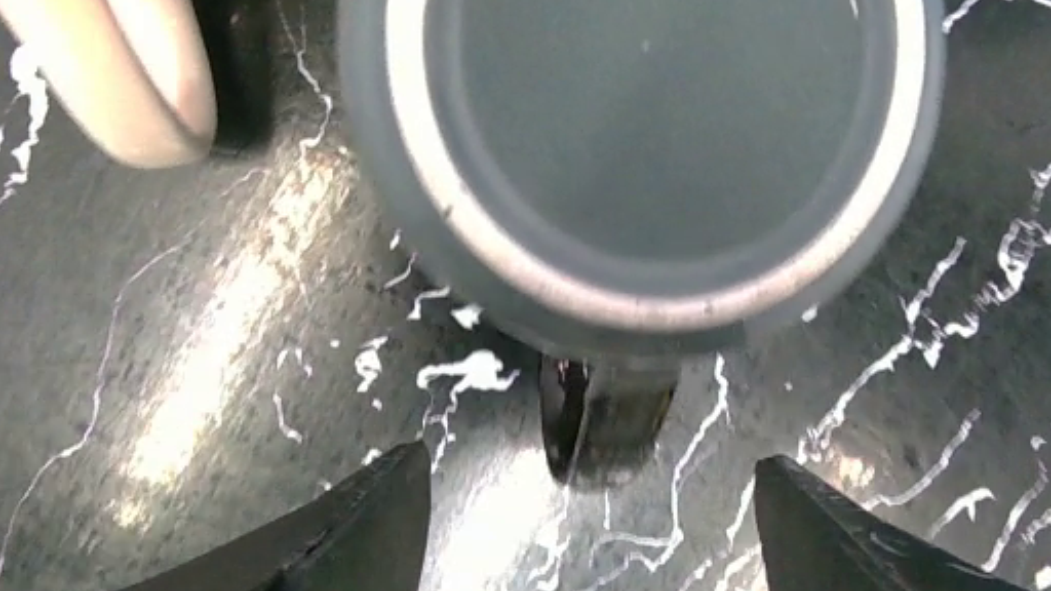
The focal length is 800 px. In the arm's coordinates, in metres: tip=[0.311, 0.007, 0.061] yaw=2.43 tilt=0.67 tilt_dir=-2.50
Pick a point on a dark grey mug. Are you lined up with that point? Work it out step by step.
Dark grey mug: pixel (641, 91)
Where the gripper would land if it went straight down: (596, 470)
Error right in the image ~ 0.000 m
Error up in the image ~ 0.063 m
Image right, in the arm's axes = (cos(yaw), sin(yaw)) = (cos(2.43), sin(2.43)) = (-0.757, 0.653)
Image up, in the arm's axes = (-sin(yaw), cos(yaw)) = (-0.653, -0.757)
Move = error right * image right + error up * image up = 0.000 * (-0.757, 0.653) + 0.063 * (-0.653, -0.757) = (-0.041, -0.048) m
Goal = tip + move = (0.311, 0.007) + (-0.041, -0.048) = (0.270, -0.041) m
Distance to move = sqrt((-0.041)**2 + (-0.048)**2) = 0.063 m
Lined up (within 0.02 m)? 0.063 >= 0.02, so no
